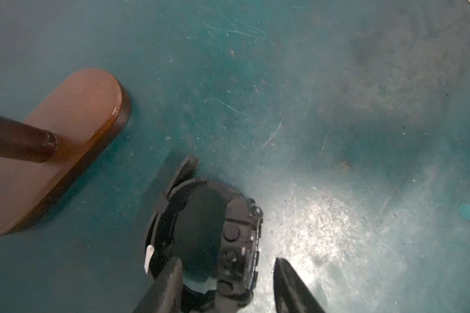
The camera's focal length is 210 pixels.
1. Do I correct left or right to get aligned with the low brown wooden T-shaped stand located at x=10, y=190? Answer in JSON.
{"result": "left"}
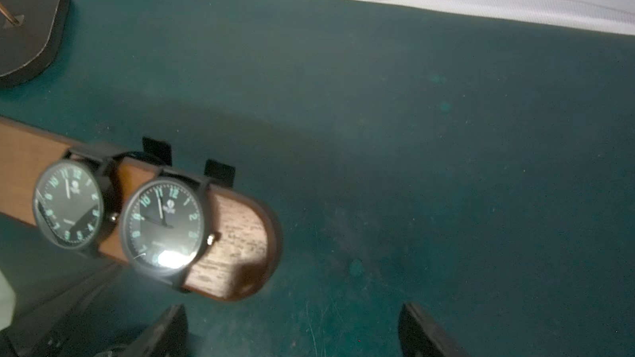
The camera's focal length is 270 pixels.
2. Do I correct left or right to get aligned with the black round-dialled wristwatch located at x=77, y=196? Answer in JSON.
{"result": "left"}
